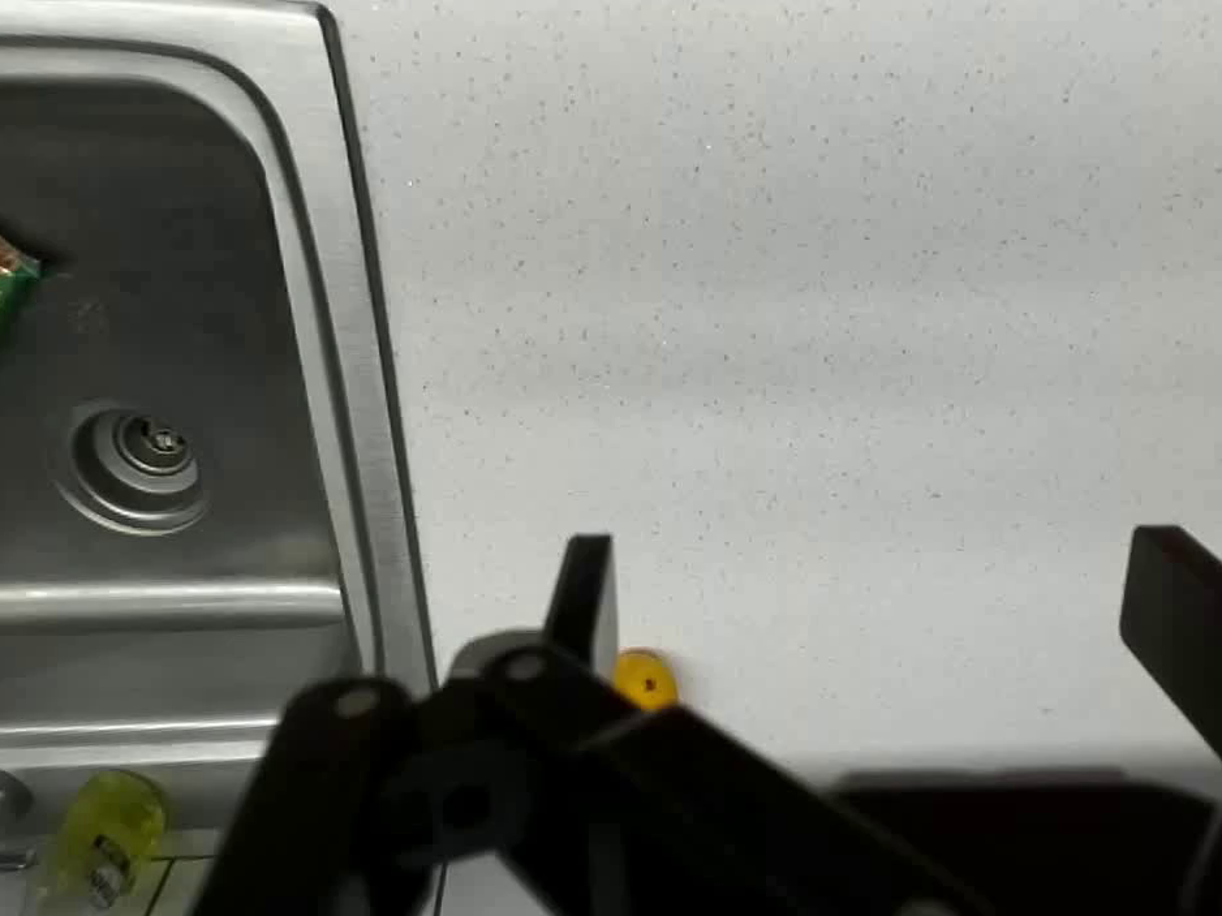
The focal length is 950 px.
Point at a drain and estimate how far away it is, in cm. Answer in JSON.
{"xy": [129, 477], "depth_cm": 71.5}
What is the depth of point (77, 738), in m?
0.662
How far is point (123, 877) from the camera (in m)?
0.618
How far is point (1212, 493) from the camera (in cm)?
61.6
